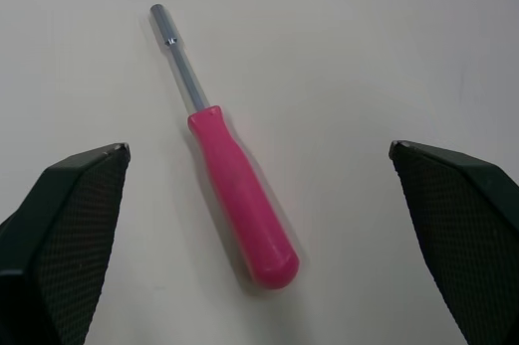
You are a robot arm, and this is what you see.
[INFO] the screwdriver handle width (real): 1.8 centimeters
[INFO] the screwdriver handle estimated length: 8.6 centimeters
